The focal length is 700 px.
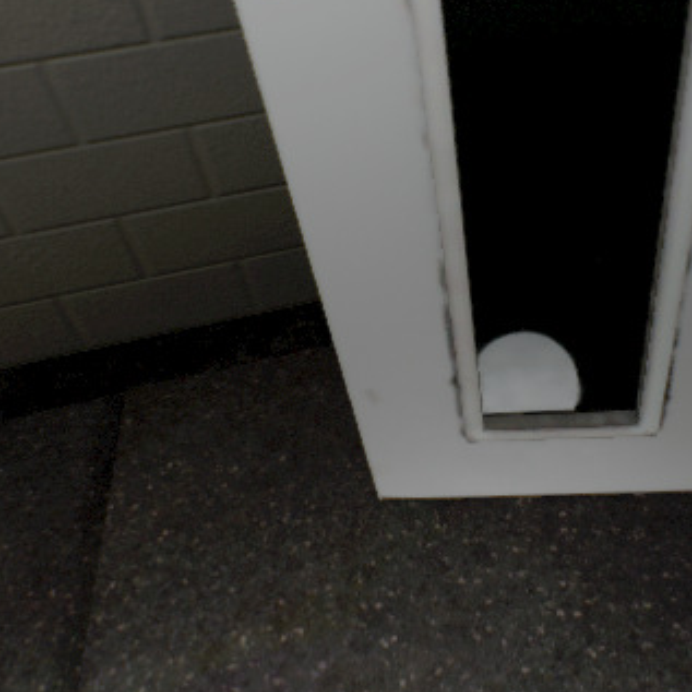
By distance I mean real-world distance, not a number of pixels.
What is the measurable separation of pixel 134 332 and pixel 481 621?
109cm

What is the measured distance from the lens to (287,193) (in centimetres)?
157

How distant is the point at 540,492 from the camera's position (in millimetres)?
1243

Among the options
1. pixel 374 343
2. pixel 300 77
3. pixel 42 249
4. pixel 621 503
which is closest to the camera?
pixel 300 77

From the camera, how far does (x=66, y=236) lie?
1600 mm

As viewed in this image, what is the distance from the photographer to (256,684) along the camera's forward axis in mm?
1146

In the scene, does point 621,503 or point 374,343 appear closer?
point 374,343

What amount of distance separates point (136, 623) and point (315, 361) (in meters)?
0.63

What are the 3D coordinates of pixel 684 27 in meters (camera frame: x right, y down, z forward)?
(0.35, -0.33, 0.66)

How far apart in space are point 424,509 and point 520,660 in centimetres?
32

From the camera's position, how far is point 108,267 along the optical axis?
5.45 feet

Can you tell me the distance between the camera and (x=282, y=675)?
1.14 meters

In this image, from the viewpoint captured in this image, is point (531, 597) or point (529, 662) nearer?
point (529, 662)

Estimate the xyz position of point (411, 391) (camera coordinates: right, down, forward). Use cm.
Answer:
(11, 7, 110)

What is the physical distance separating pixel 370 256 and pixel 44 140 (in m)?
0.85

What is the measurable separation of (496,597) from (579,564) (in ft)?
0.50

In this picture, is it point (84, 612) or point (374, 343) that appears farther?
point (84, 612)

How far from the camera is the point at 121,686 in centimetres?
120

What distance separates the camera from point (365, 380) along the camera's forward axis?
1094mm

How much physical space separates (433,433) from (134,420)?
0.74m

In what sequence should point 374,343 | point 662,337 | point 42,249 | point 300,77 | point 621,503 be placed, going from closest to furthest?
point 300,77 → point 662,337 → point 374,343 → point 621,503 → point 42,249

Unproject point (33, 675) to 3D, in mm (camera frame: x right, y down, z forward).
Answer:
(-479, 523, 1248)

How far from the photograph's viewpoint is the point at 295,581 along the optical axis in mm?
1252
